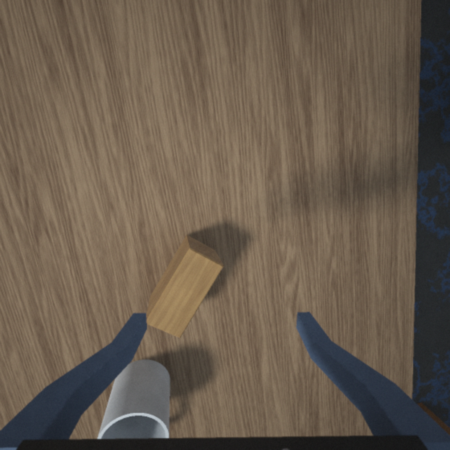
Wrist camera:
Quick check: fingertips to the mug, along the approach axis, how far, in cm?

8.6

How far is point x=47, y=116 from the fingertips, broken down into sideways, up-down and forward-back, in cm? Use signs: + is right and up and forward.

(-17.5, 13.7, 14.3)

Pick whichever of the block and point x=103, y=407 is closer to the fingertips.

block

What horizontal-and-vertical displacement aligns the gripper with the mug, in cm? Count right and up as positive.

(-8.7, -14.7)

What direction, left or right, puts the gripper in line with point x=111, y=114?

left

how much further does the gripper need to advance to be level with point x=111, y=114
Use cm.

15.4

